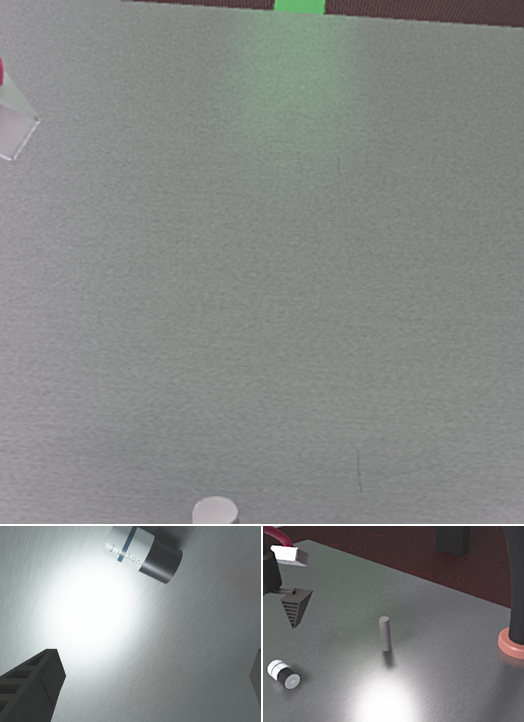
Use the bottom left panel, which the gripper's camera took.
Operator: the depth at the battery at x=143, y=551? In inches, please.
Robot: About 7.0 in
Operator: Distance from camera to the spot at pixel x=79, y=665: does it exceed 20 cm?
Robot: Yes
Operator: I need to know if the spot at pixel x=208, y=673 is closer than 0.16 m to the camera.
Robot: No
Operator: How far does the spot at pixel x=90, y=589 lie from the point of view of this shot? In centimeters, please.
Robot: About 24.5 cm
